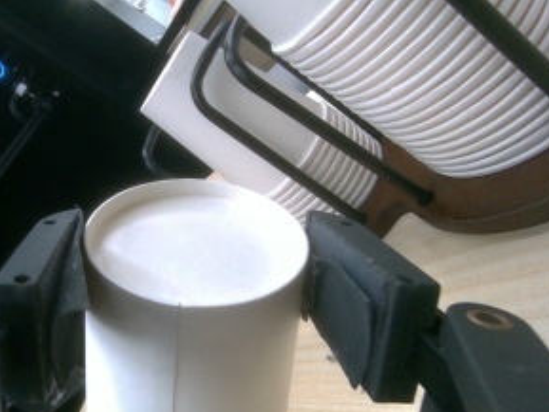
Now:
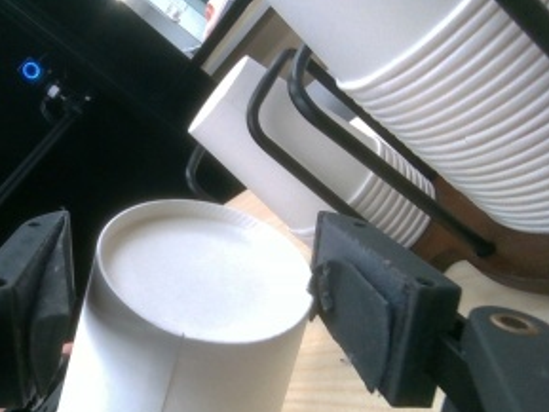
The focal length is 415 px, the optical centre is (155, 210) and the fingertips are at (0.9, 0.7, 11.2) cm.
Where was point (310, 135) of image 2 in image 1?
[256, 105]
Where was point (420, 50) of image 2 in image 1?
[338, 5]
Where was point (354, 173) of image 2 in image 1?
[301, 138]
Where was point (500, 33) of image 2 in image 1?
out of view
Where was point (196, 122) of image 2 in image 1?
[146, 100]
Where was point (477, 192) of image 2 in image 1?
[410, 143]
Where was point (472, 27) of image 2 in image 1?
out of view
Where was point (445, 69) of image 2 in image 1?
[362, 23]
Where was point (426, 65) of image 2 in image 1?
[345, 20]
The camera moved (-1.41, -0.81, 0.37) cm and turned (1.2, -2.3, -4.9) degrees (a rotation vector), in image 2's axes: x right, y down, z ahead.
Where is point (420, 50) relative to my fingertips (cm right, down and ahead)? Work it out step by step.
Same point in image 1: (338, 5)
Lens distortion: small
Without the rotation = (338, 5) rotated by (-1.2, 2.3, 4.9) degrees = (373, 29)
Shift in x = 373 - 420 = -47 px
Pixels from centre = 373 - 155 = 218 px
Depth = (focal length * move right - pixels from centre * move ahead) / shift = (415 * (-1.41) - 218 * 0.37) / (-47) = (-585.15 - 80.66) / (-47) = -665.81 / (-47) = 14.2 cm
Right of the camera: about 9.2 cm
Down from the camera: about -5.6 cm
Offset = (right, down, depth) - fingertips = (9.2, -5.6, 14.2) - (0.9, 0.7, 11.2) = (8.3, -6.3, 3.0) cm
Would the fingertips close on that exact spot? no
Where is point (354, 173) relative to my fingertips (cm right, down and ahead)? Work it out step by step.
Same point in image 1: (301, 138)
Lens distortion: small
Without the rotation = (301, 138) rotated by (-1.2, 2.3, 4.9) degrees = (325, 159)
Shift in x = 325 - 354 = -29 px
Pixels from centre = 325 - 155 = 170 px
Depth = (focal length * move right - pixels from centre * move ahead) / shift = (415 * (-1.41) - 170 * 0.37) / (-29) = (-585.15 - 62.9) / (-29) = -648.05 / (-29) = 22.3 cm
Right of the camera = (x - centre x) * depth / focal length = (354 - 155) * 22.3 / 415 = 10.7 cm
Down from the camera = (y - centre y) * depth / focal length = (173 - 210) * 22.3 / 415 = -2.0 cm
Offset = (right, down, depth) - fingertips = (10.7, -2.0, 22.3) - (0.9, 0.7, 11.2) = (9.8, -2.7, 11.1) cm
Would the fingertips close on that exact spot? no
